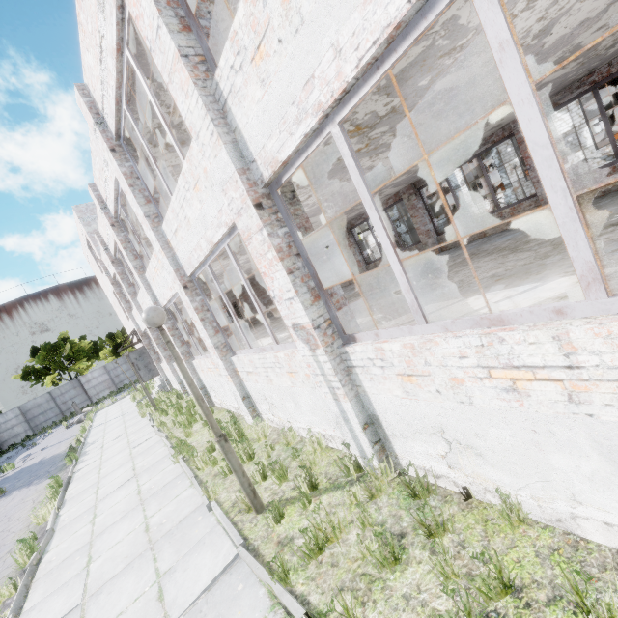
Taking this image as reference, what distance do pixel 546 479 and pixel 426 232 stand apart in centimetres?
1220

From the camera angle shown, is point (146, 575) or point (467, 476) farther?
point (146, 575)

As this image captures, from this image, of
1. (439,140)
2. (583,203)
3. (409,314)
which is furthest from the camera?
(583,203)

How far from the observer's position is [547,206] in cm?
991

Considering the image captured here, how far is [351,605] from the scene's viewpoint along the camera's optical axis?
2648 millimetres

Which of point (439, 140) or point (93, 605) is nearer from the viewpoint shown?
point (93, 605)

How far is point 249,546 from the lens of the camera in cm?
414

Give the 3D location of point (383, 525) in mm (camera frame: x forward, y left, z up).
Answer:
(3500, -848, -2455)

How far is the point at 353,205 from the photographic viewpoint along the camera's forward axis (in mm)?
11195

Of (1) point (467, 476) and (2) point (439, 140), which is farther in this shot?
(2) point (439, 140)

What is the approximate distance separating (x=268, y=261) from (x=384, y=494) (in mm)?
3313

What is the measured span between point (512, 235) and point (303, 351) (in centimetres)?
891

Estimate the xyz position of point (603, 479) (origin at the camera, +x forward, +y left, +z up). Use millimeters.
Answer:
(2229, -2121, -1229)

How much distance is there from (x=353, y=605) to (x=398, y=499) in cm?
120

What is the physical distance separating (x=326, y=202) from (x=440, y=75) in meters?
4.58

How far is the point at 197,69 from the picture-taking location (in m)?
3.60

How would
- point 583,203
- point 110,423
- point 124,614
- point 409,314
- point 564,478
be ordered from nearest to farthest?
point 564,478, point 124,614, point 409,314, point 583,203, point 110,423

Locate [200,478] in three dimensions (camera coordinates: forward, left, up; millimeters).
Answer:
(6625, 2329, -3633)

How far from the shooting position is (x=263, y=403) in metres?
7.28

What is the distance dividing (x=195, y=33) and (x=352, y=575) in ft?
20.4

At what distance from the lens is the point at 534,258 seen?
6262mm

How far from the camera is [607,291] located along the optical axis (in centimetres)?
188

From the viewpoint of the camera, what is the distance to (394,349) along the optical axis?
3244 millimetres
